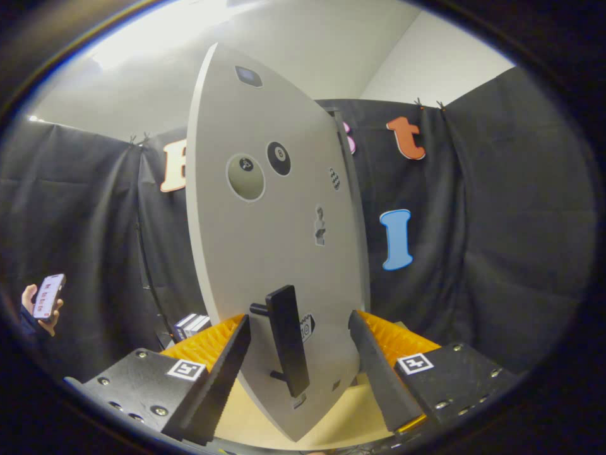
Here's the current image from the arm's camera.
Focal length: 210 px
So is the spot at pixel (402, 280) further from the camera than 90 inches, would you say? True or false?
False
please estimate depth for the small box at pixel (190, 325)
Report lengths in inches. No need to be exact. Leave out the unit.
22
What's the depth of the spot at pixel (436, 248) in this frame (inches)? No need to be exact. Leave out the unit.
34
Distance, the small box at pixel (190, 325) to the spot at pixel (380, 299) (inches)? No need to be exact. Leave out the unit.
34
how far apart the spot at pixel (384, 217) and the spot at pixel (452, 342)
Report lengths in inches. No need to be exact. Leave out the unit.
41
